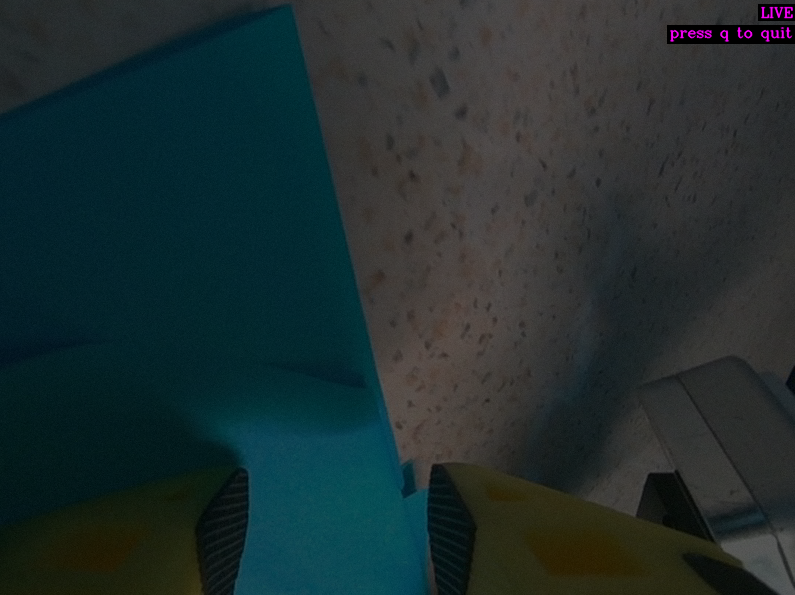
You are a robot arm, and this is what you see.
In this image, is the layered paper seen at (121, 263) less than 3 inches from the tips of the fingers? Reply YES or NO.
YES

